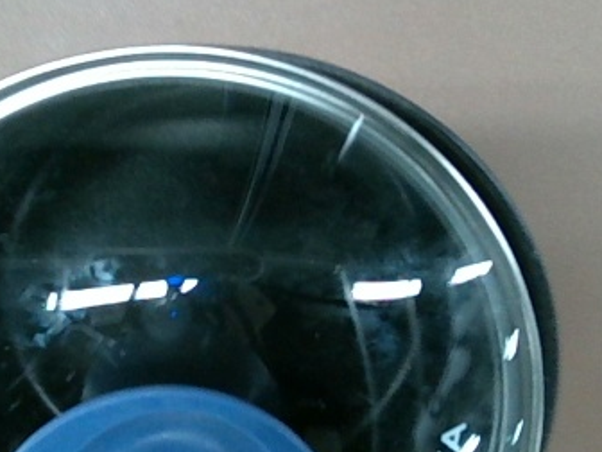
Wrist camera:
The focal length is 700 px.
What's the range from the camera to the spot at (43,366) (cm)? 16 cm, roughly.
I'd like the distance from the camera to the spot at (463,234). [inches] Roughly 7 in.
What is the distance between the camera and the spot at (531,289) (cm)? 17 cm or so.
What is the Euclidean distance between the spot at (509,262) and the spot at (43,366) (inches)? Around 4 in, point to point.
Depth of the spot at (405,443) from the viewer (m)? 0.17 m, roughly.
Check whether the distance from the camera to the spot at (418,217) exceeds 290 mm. no
